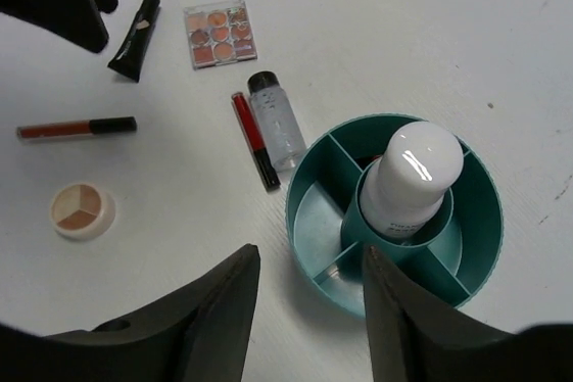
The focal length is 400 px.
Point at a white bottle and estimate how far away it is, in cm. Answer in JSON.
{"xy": [407, 183], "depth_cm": 18.4}
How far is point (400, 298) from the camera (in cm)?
9.5
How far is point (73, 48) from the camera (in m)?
0.403
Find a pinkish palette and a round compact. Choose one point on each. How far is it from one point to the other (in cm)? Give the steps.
Pinkish palette: at (219, 30), depth ≈ 41.5 cm
Round compact: at (83, 209), depth ≈ 33.8 cm
Gap across the image ≈ 21.0 cm
Depth gap = 41.5 - 33.8 = 7.7 cm
Straight-line distance = sqrt(gap across the image^2 + depth gap^2) = sqrt(21.0^2 + 7.7^2) = 22.4 cm
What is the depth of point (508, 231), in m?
0.370
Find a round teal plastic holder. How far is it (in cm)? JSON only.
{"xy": [450, 255], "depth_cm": 33.3}
